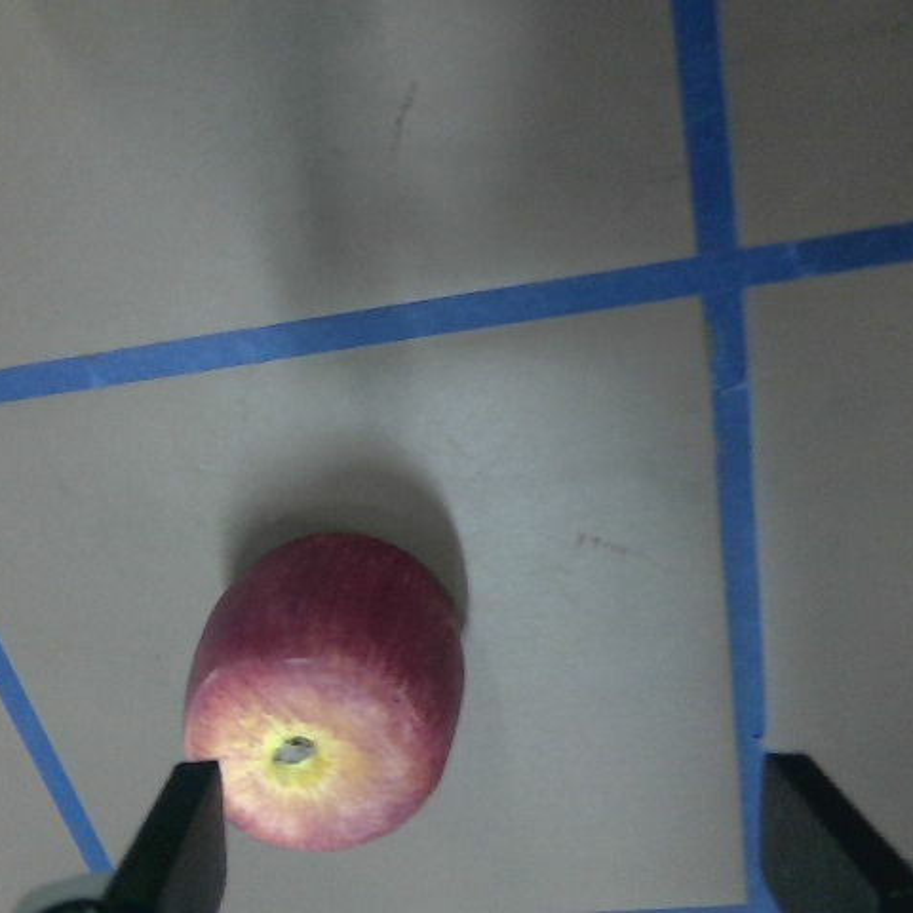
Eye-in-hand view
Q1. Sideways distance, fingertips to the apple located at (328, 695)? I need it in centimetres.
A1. Close to 3.4cm to the left.

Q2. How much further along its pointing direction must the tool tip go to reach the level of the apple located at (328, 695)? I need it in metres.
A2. Roughly 0.047m ahead of the tips.

